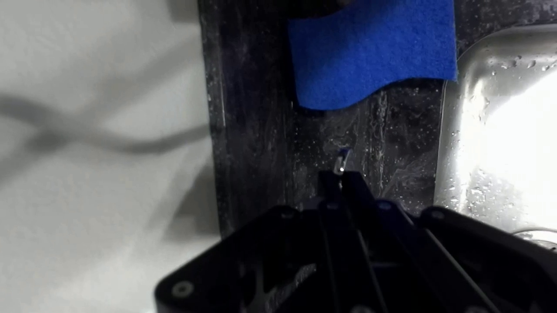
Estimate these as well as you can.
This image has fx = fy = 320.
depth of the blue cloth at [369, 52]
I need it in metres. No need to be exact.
around 0.22 metres
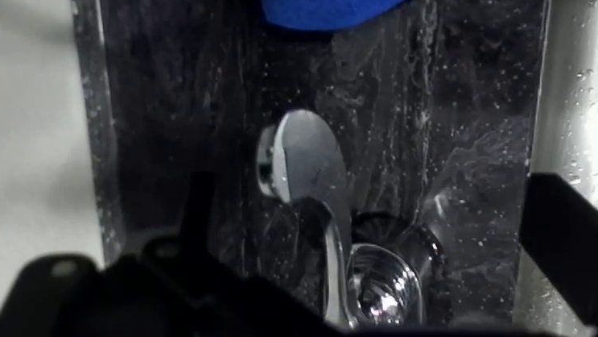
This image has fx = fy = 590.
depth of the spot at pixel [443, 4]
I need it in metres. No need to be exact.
around 0.23 metres
